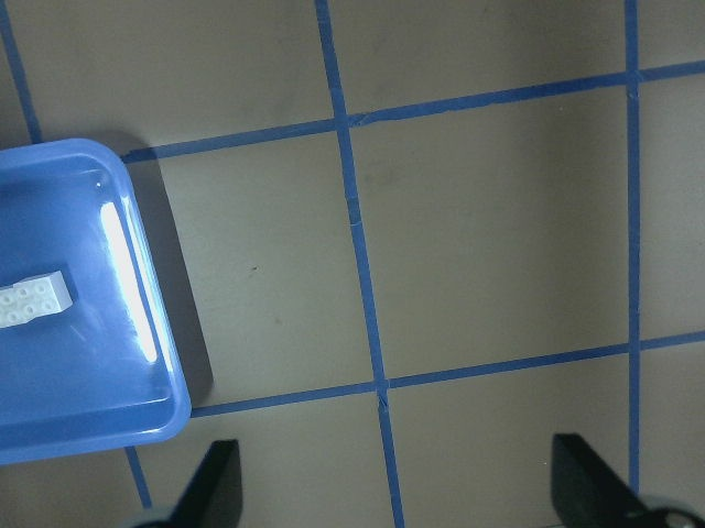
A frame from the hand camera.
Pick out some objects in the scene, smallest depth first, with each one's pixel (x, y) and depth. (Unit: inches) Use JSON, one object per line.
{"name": "white rectangular block", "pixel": [30, 298], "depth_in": 16.8}
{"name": "blue plastic tray", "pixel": [104, 372], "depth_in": 18.5}

